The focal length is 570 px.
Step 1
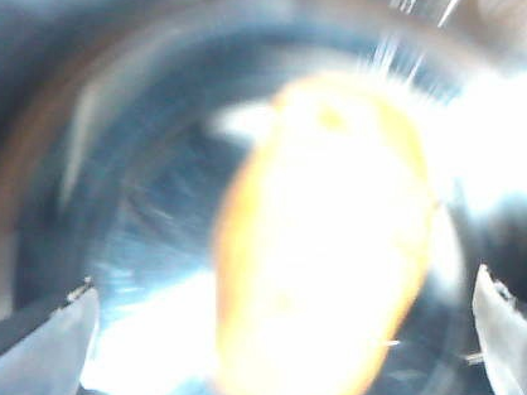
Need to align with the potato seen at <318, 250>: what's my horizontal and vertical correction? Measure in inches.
0.2 in right, 0.3 in up.
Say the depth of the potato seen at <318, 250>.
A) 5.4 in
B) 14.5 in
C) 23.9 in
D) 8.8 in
A
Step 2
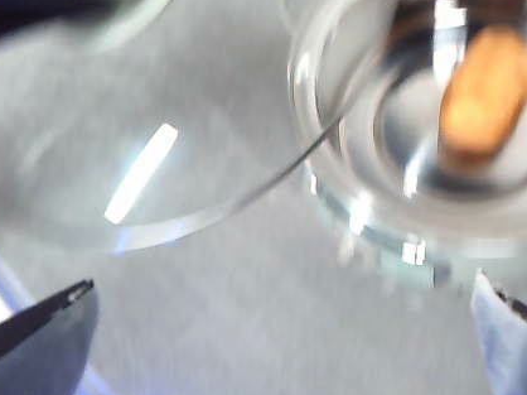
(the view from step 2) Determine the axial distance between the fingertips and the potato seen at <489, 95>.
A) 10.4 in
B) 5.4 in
A
